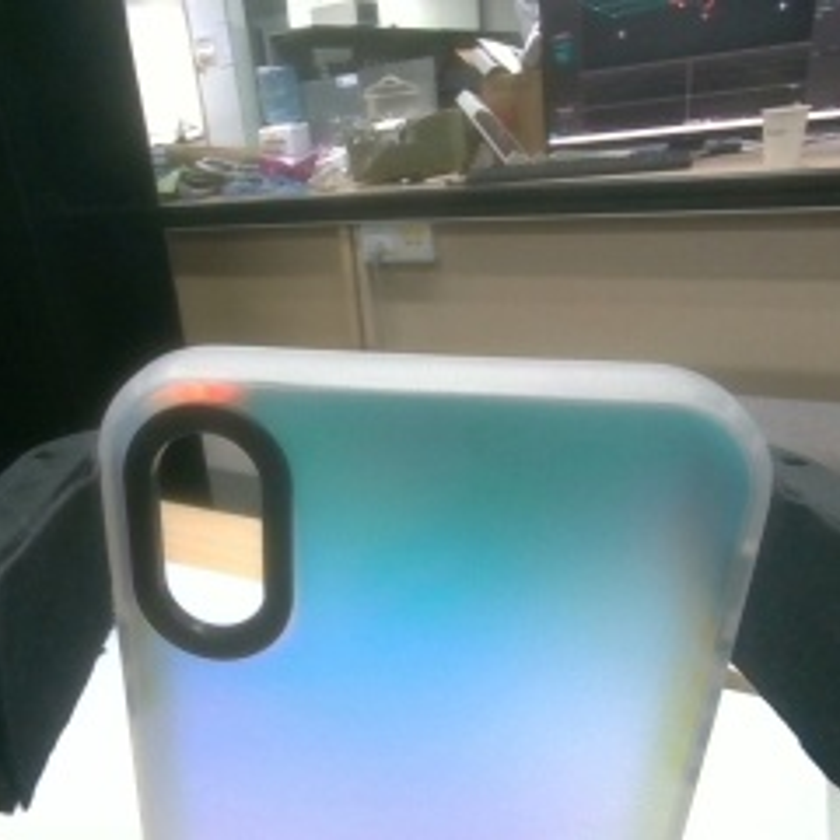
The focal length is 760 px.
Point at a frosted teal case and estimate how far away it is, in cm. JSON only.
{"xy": [467, 687], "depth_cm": 8.4}
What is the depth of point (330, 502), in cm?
7.8
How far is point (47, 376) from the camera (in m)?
1.536
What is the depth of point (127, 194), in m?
1.401
